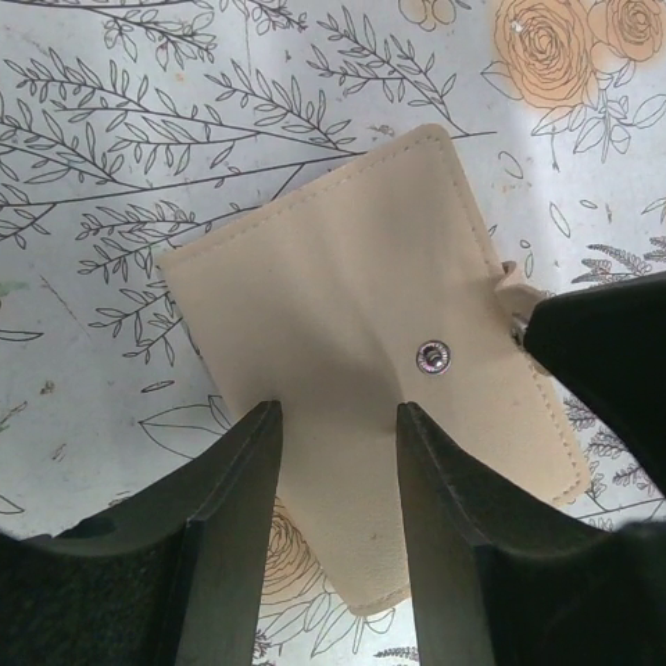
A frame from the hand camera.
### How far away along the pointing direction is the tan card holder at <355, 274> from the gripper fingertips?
1.0 inches.

